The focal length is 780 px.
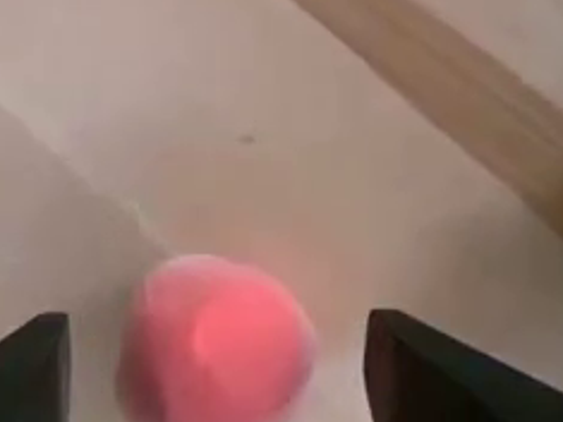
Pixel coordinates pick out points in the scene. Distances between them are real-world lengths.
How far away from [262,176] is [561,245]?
46 millimetres

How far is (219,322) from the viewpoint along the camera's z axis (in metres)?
0.11

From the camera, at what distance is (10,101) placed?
0.12m

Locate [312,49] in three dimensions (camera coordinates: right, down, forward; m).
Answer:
(0.004, -0.025, 0.121)

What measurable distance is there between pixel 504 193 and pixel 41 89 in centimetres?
7.4

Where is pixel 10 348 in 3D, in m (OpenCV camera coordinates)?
(-0.032, 0.016, 0.088)

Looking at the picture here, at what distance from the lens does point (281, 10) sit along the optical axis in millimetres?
120

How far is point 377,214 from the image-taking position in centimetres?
12.5

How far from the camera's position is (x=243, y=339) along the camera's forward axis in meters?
0.11

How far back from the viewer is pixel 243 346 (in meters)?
0.11

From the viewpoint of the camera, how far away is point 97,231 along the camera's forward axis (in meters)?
0.13

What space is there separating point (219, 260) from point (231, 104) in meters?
0.03

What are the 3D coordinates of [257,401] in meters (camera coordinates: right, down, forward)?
(-0.004, 0.028, 0.114)

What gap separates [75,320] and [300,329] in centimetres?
3.9

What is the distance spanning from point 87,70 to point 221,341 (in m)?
0.05

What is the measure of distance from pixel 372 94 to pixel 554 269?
0.04 m

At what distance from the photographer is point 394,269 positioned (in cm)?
12.7

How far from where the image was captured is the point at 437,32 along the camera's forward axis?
119 millimetres
